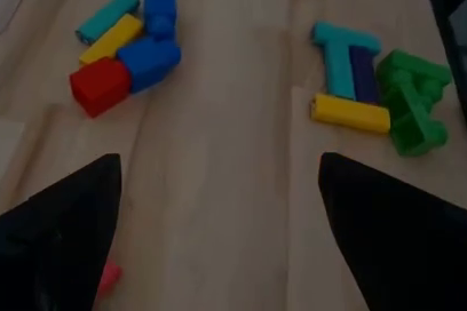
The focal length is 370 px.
Input: Which way, left or right, should the green block at (124, 4) be dragged across the image to reach the long yellow block at (340, 111)?
Output: right
Input: Does the width of the red block at (101, 80) fall short of 20 mm?
Output: no
Input: Please state whether the green block at (124, 4) is down or up from the long yellow block at (340, 111) in the image frame.
Output: up
Input: What should the robot do to move the small yellow plastic brick at (121, 34) to where the red block at (101, 80) is? Give the distances along the camera's left/right, up/down and forward/back.
Output: left 8 mm, down 49 mm, back 49 mm
